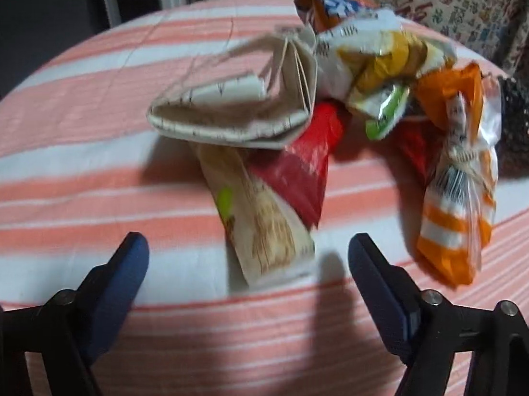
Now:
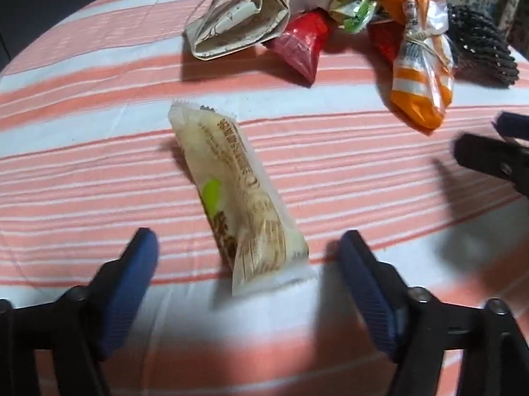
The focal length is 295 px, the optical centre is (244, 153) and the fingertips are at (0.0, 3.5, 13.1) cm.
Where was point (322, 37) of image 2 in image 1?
[335, 145]
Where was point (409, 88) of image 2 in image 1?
[443, 239]
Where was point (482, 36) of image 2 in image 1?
[526, 122]
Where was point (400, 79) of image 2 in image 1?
[434, 224]
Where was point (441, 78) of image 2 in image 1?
[483, 212]
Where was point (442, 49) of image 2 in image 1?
[490, 170]
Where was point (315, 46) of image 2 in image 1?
[325, 162]
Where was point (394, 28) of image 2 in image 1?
[430, 131]
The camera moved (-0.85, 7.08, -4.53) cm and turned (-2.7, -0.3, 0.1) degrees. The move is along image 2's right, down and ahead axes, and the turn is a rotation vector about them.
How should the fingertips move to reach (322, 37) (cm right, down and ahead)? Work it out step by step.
In image 1: (335, 145)
Lens distortion: too large to triangulate
Estimated depth ~ 18.9 cm
Right of the camera ~ 5.4 cm
Down from the camera ~ -8.1 cm
Offset = (right, down, depth) - fingertips = (5.4, -8.1, 18.9) - (0.0, 3.5, 13.1) = (5.4, -11.6, 5.8) cm
Between the fingers? no
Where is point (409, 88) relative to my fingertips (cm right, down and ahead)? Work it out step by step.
In image 1: (443, 239)
Lens distortion: too large to triangulate
Estimated depth ~ 15.1 cm
Right of the camera ~ 9.7 cm
Down from the camera ~ -3.8 cm
Offset = (right, down, depth) - fingertips = (9.7, -3.8, 15.1) - (0.0, 3.5, 13.1) = (9.7, -7.3, 2.0) cm
Between the fingers? no
